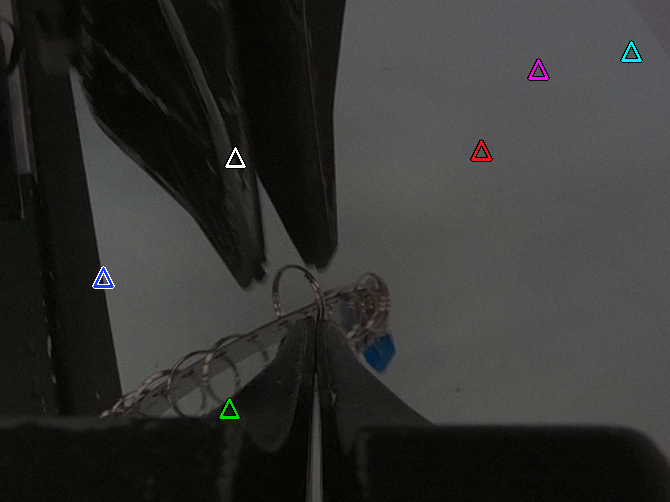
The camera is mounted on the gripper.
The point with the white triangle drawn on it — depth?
approximately 12.3 centimetres
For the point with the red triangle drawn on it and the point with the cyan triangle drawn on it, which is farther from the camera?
the point with the cyan triangle drawn on it
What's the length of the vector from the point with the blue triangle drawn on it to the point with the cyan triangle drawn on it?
approximately 66.1 centimetres
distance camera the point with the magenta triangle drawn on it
approximately 60.0 centimetres
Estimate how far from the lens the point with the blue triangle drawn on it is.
approximately 39.3 centimetres
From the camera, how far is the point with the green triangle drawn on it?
approximately 8.2 centimetres
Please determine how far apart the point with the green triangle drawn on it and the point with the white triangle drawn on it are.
approximately 6.4 centimetres
